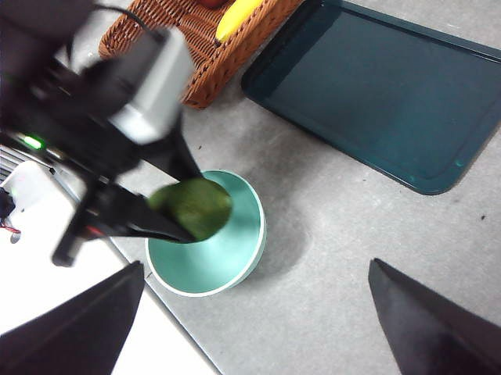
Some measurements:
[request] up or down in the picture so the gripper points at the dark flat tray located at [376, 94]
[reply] up
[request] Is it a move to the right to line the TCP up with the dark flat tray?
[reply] yep
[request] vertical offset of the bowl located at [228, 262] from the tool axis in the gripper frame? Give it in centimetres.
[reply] down: 12.8 centimetres
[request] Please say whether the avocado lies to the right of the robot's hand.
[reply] nope
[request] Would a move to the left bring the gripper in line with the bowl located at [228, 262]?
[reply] yep
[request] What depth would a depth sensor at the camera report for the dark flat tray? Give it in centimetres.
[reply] roughly 37.5 centimetres
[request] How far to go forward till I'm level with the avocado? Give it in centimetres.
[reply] roughly 14.1 centimetres
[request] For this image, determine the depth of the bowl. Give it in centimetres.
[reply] roughly 35.6 centimetres
